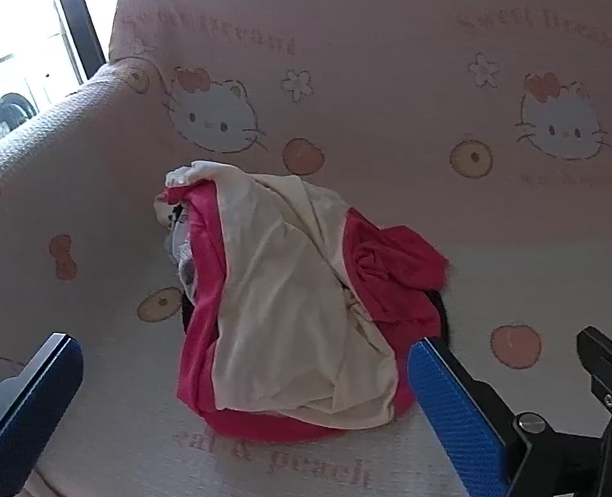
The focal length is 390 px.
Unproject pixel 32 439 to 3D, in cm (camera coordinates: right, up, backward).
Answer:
(-6.4, -4.9, -7.0)

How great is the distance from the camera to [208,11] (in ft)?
1.78

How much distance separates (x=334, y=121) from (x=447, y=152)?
18.9cm

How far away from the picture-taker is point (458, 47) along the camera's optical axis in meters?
0.53

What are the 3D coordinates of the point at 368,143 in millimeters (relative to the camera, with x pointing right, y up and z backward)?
(102, 164, -603)

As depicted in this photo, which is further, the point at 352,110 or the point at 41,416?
the point at 352,110

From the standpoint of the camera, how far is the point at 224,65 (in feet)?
1.90

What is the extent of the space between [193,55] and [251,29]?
0.11 meters

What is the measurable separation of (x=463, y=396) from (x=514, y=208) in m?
0.53

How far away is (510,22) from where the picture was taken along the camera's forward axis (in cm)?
49.6

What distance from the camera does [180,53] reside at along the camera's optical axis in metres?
0.58

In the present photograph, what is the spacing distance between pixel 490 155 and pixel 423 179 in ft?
0.39

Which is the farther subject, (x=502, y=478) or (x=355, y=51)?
(x=355, y=51)

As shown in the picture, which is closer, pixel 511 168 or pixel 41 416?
pixel 41 416

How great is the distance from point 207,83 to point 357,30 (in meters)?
0.26

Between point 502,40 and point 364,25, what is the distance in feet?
0.76

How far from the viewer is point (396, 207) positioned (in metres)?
0.58

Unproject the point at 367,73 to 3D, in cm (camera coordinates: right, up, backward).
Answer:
(10.3, 26.7, -56.3)

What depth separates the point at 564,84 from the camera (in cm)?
51.6

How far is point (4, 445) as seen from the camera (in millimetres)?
59

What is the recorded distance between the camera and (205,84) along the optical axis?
23.49 inches
